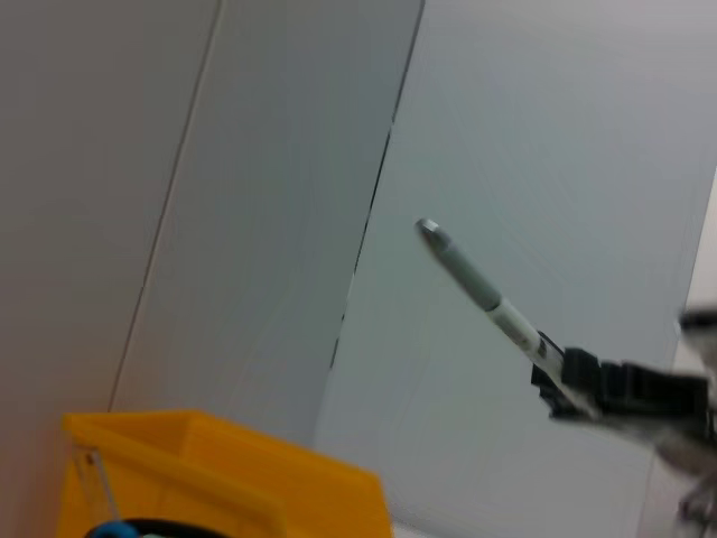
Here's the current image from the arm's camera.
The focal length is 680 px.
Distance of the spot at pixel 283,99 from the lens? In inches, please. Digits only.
27.0
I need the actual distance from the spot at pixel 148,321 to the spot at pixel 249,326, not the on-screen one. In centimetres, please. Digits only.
15.6
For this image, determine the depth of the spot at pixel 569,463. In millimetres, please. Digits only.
787
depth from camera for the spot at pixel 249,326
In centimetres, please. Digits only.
71.1
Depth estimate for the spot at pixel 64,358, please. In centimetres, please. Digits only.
49.5
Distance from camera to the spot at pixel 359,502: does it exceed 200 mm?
yes
